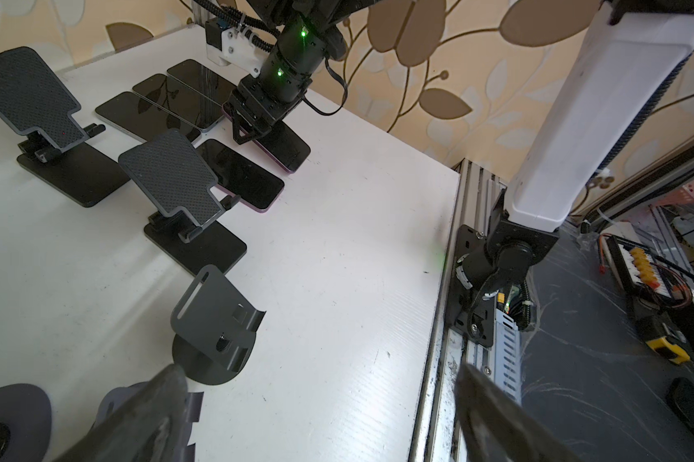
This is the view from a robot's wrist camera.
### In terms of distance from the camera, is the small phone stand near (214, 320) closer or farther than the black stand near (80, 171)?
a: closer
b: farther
a

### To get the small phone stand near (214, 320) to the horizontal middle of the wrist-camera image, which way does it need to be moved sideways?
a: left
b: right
b

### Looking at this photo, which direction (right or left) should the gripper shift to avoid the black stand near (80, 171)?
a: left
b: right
b

